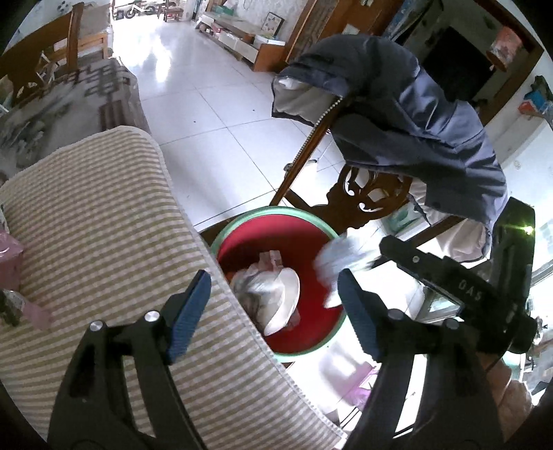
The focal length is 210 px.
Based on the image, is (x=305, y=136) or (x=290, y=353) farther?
(x=305, y=136)

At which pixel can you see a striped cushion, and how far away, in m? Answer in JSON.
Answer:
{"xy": [104, 224], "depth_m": 0.172}

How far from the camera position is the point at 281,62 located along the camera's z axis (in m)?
1.956

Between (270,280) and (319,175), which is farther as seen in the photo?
(319,175)

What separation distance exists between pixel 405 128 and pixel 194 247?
1.259 ft

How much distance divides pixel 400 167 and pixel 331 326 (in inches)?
12.86

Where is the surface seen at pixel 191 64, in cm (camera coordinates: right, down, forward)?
(-87.1, -159.4, 168.1)

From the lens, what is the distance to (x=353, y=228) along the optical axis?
0.535m

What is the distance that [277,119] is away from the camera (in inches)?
62.35

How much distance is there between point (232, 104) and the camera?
1.507 meters

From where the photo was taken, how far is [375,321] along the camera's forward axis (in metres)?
0.071

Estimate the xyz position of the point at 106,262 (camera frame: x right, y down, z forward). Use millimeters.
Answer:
(-166, 46, 158)

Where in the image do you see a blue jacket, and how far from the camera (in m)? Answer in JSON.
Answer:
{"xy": [414, 103], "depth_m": 0.267}

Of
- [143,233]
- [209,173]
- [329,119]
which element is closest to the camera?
[143,233]

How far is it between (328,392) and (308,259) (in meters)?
0.905

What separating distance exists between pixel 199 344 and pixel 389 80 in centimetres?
46.8

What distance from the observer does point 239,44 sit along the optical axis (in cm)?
184.3

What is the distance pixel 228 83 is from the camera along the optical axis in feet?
5.420

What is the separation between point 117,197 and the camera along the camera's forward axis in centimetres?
19.0
